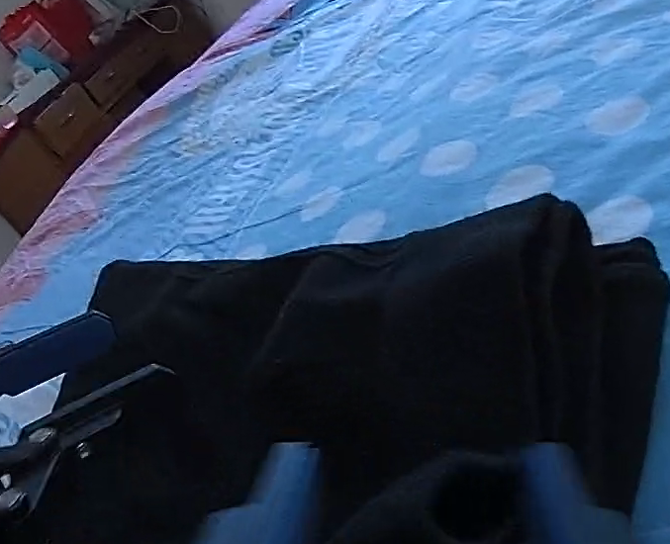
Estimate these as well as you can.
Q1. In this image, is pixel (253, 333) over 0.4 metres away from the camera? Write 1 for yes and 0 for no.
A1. 0

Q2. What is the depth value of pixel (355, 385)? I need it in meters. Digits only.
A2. 0.175

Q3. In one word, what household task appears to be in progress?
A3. Folding

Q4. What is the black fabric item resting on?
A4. A blue sheet with white spots

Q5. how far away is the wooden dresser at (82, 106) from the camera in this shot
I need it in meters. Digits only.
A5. 2.091

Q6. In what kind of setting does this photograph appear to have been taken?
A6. It appears to have been taken in a bedroom.

